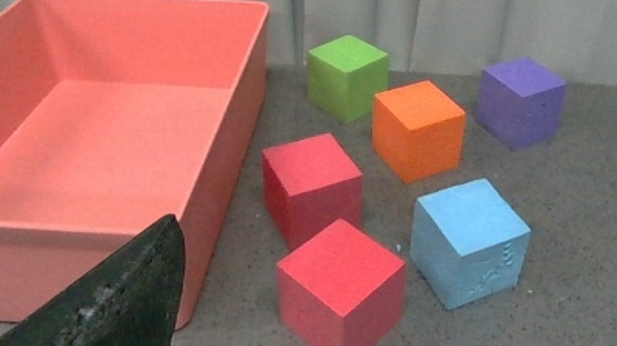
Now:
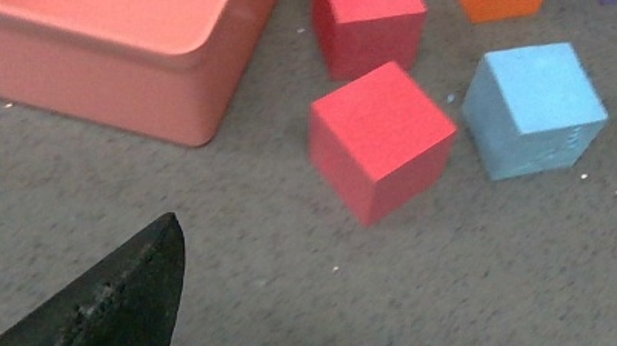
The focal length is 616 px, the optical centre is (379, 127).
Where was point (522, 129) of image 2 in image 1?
[461, 253]
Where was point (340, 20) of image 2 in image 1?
[291, 194]
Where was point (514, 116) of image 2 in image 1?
[452, 243]
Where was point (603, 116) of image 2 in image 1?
[528, 229]
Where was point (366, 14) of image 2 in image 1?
[312, 185]
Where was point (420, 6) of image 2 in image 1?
[357, 172]
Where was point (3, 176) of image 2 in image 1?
out of view
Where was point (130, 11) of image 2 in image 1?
[101, 225]
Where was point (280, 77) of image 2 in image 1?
[245, 257]
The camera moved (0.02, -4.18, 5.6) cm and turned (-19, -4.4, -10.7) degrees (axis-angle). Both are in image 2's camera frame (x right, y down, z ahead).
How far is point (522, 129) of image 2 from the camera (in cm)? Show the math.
Same point in image 1: (461, 253)
Lens distortion: small
Without the rotation = (461, 253) rotated by (19, 4.4, 10.7) degrees = (502, 65)
Parallax in y = 65 - 129 = -64 px
Pixels from centre = 65 - 127 = -62 px
Depth = (focal length * move down - pixels from centre * move ahead) / parallax = (616 * (-4.18) - (-62) * 5.6) / (-64) = (-2574.88 - (-347.2)) / (-64) = -2227.68 / (-64) = 34.8 cm
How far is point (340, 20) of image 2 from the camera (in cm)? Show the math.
Same point in image 1: (291, 194)
Lens distortion: small
Without the rotation = (291, 194) rotated by (19, 4.4, 10.7) degrees = (346, -25)
Parallax in y = -25 - 20 = -45 px
Pixels from centre = -25 - 127 = -152 px
Depth = (focal length * move down - pixels from centre * move ahead) / parallax = (616 * (-4.18) - (-152) * 5.6) / (-45) = (-2574.88 - (-851.2)) / (-45) = -1723.68 / (-45) = 38.3 cm
